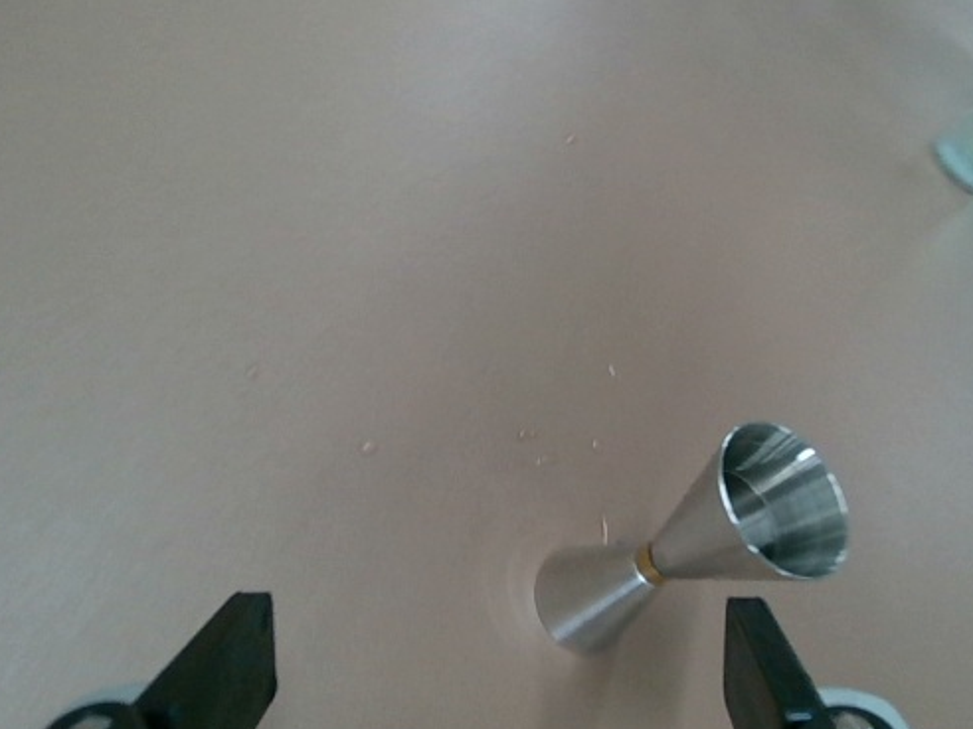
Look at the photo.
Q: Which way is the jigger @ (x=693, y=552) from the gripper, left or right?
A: Right, judging by the image.
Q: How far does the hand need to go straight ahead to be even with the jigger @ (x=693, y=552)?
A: Something like 67mm.
